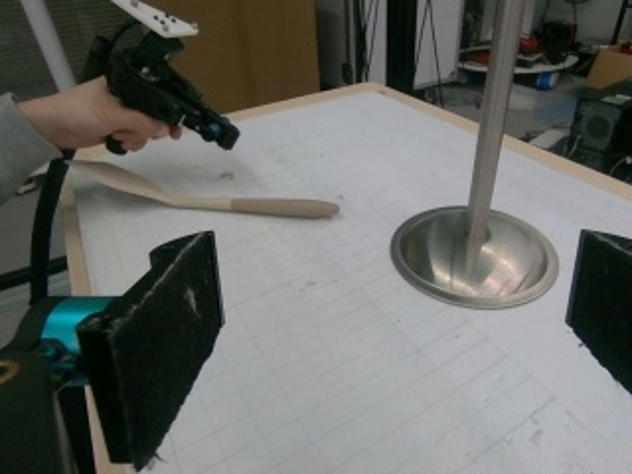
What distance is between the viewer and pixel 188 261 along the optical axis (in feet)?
0.277

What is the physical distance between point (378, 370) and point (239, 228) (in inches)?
8.76

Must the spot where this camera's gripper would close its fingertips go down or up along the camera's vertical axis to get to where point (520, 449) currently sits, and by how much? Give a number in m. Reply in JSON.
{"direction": "down", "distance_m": 0.114}

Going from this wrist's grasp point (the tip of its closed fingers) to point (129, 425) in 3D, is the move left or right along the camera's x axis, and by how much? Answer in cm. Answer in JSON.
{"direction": "left", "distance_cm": 4.5}

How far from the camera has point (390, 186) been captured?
1.607 ft

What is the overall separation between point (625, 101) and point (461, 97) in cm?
138.8

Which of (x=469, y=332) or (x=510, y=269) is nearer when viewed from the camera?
(x=469, y=332)

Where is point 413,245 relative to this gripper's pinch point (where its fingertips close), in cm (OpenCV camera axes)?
(7.2, 0.2, 27.6)

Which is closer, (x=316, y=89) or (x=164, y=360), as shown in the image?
(x=164, y=360)

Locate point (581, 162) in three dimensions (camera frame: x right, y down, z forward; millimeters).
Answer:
(1047, -292, 1609)

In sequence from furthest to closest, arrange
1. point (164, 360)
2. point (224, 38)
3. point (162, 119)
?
point (224, 38)
point (162, 119)
point (164, 360)

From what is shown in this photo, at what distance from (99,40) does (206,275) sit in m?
0.476

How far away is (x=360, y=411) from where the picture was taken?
26.4 centimetres

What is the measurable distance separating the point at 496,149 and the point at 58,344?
31.7 centimetres

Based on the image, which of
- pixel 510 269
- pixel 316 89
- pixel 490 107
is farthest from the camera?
pixel 316 89

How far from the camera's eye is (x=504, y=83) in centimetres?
29.3

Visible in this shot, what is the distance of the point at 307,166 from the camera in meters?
0.552

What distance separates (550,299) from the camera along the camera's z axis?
32.4cm

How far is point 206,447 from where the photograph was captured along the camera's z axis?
257 millimetres

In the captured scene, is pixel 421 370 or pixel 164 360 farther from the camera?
pixel 421 370

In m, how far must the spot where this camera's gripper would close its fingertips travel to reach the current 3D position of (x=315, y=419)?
0.186

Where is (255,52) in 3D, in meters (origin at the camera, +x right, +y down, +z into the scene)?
(-0.279, -0.869, 2.042)

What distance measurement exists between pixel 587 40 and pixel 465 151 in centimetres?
346.7

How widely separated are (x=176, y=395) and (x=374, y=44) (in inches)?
77.31

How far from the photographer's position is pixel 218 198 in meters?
0.481

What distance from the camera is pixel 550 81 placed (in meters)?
2.737

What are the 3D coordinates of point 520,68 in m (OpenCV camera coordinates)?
(1.364, -1.127, 2.751)
